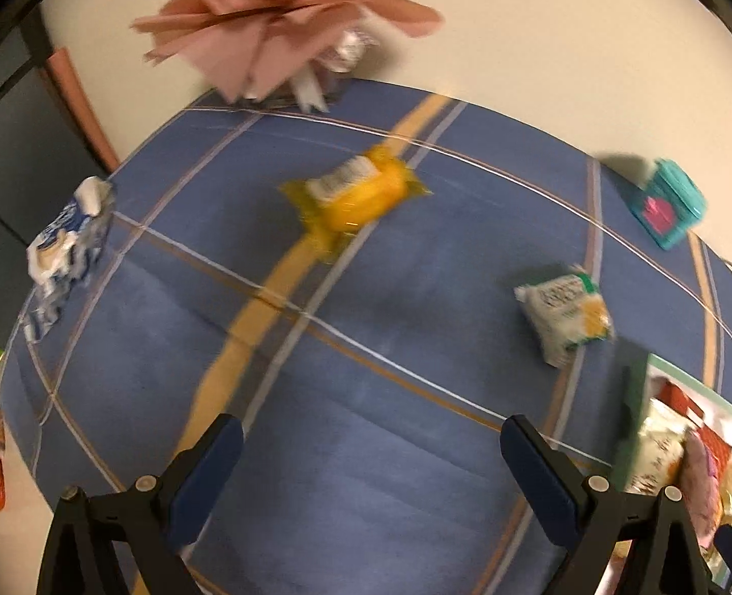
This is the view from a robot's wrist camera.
Prompt: What depth does the camera see the yellow snack packet at pixel (353, 196) at? Use a full sentence.
Response: The camera is separated from the yellow snack packet at pixel (353, 196) by 0.224 m.

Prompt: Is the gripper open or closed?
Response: It is open.

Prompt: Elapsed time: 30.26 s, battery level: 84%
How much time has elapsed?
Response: The elapsed time is 30.26 s.

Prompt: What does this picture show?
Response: A two-fingered gripper is held over a blue checked cloth with a few snack packets on it, a box of packets at the right and pinkish wrapping at the top.

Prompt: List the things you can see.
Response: Snack packets, a box of packets, a teal object, pinkish wrapping, a checked cloth, gripper fingers

